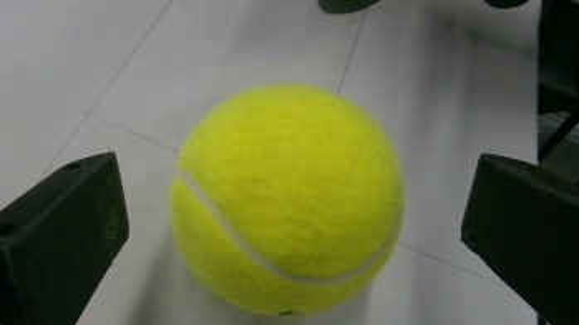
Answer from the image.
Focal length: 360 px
How much distance separates the camera from the tennis ball, in cm? A rough figure will do. 8 cm
Tell me if the tennis ball is wider than 11 cm. no
